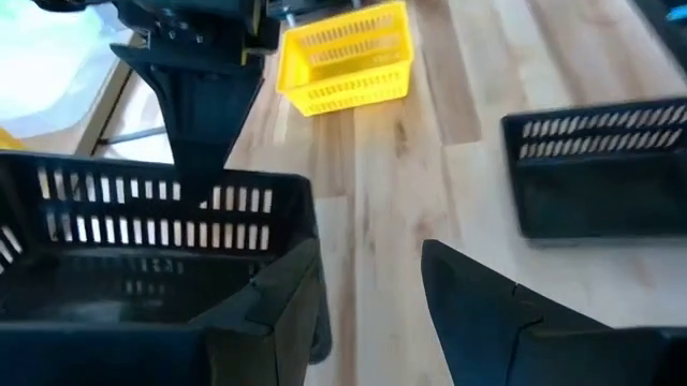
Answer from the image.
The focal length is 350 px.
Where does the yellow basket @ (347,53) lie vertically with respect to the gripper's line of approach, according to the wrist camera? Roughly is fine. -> Up: 0.08 metres.
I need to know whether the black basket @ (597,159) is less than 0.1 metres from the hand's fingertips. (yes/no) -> No.
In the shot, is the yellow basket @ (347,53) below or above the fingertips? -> Above.
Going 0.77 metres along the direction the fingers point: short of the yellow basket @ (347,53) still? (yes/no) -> No.
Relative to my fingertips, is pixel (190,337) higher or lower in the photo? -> Lower.
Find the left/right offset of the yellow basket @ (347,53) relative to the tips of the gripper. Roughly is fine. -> Left: 0.01 metres.
